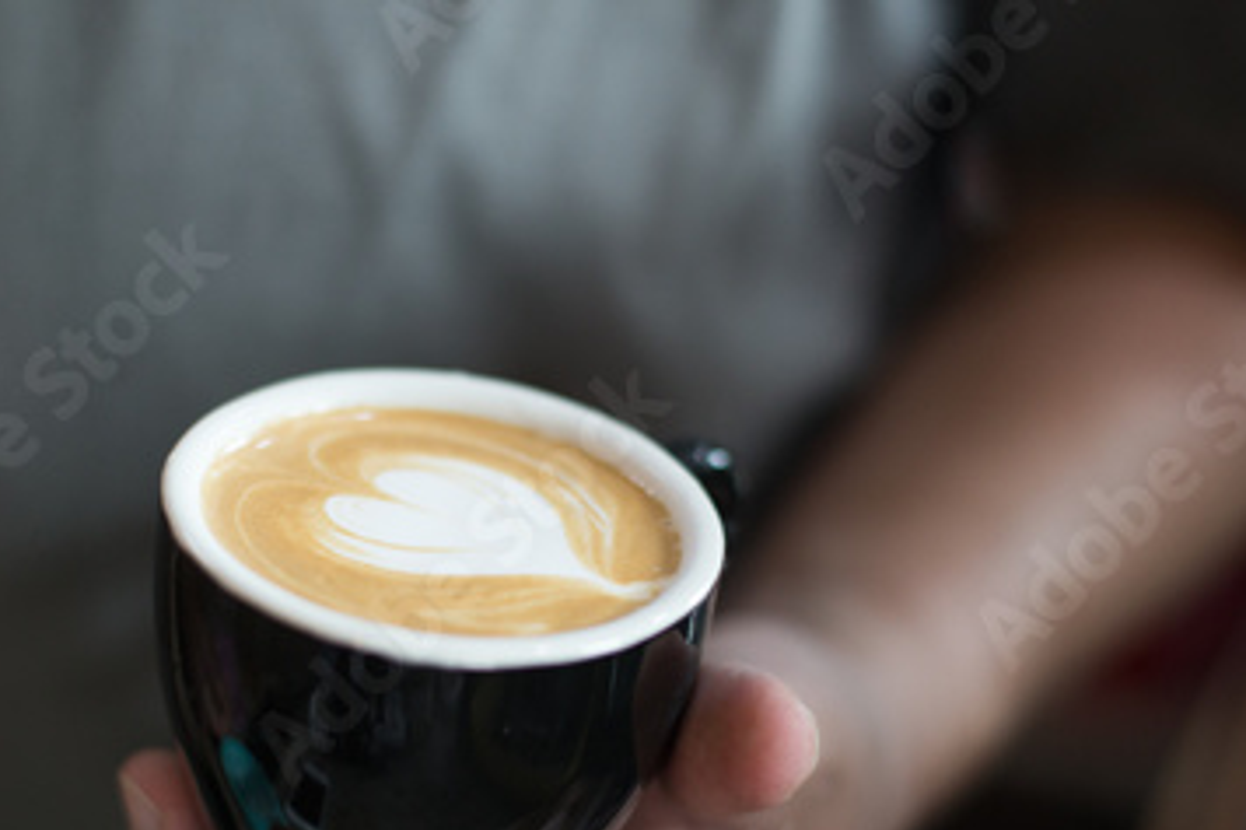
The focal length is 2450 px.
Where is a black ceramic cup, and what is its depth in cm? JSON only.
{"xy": [411, 719], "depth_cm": 33.7}
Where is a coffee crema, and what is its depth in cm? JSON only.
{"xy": [439, 523], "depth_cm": 37.0}
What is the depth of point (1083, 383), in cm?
50.7
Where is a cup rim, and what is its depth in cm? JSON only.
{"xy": [470, 404], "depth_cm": 39.6}
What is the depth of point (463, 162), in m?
0.427
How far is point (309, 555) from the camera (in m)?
0.358
